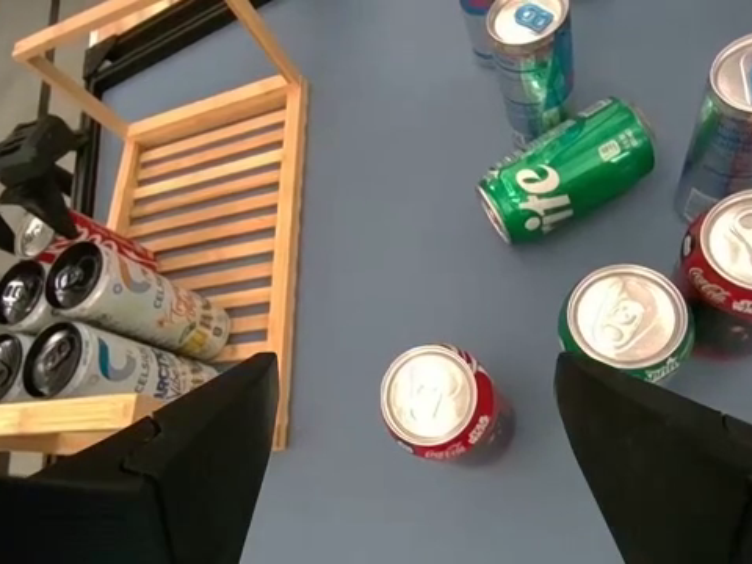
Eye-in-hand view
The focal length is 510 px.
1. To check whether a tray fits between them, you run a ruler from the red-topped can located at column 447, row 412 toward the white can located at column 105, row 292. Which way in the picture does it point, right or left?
Left.
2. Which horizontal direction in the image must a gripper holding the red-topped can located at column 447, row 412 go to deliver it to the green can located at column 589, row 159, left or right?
Right.
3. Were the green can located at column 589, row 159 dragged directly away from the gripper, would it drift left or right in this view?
Right.
